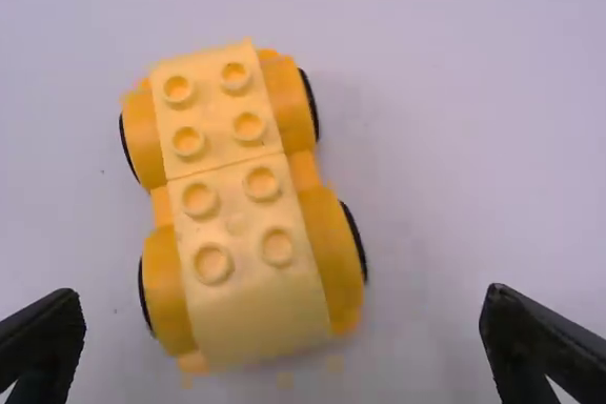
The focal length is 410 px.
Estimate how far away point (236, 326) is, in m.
0.094
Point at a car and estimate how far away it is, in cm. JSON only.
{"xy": [244, 248], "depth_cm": 9.7}
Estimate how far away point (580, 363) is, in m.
0.064
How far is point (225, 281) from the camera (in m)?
0.095
